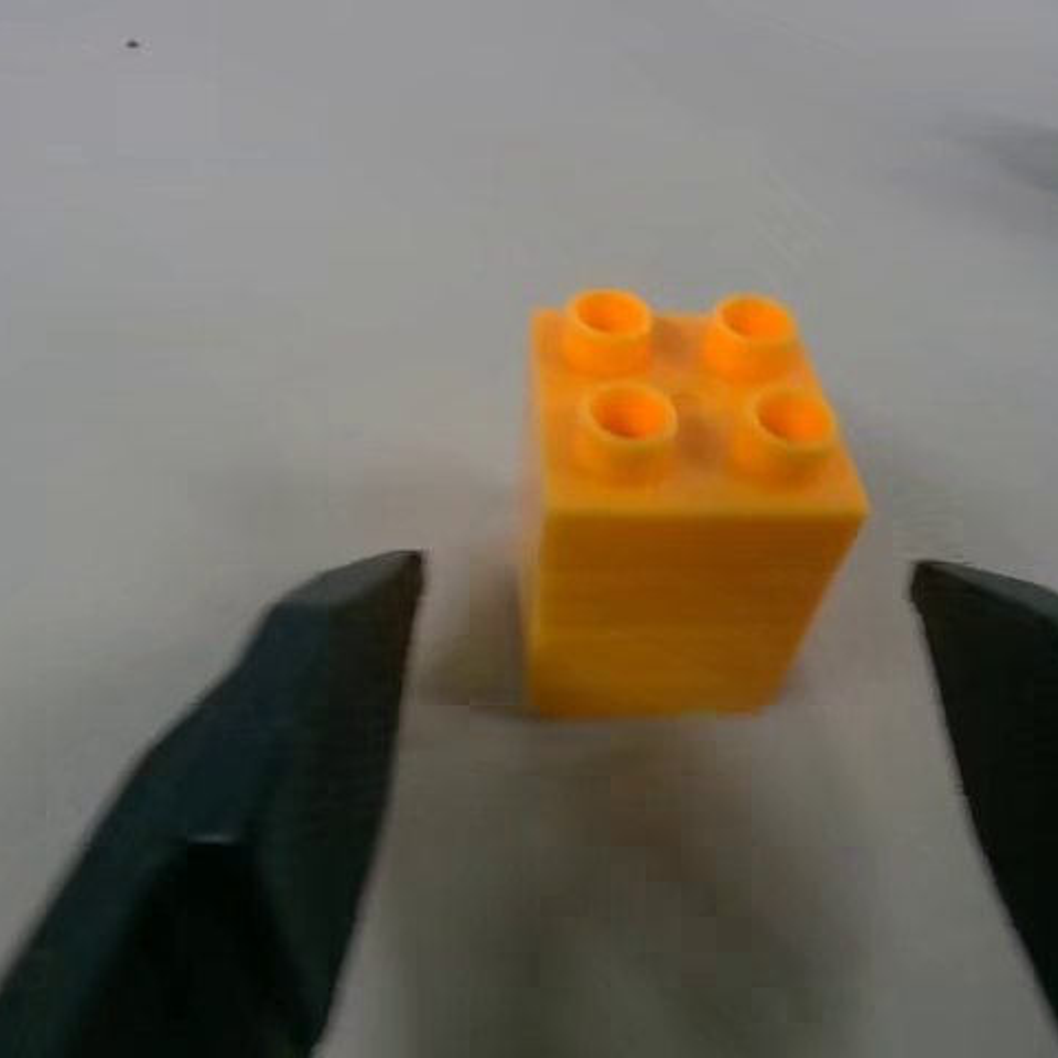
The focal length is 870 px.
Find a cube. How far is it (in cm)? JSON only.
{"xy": [682, 519], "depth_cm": 9.2}
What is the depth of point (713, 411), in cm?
10.3
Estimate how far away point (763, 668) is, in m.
0.114
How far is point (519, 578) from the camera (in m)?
0.127
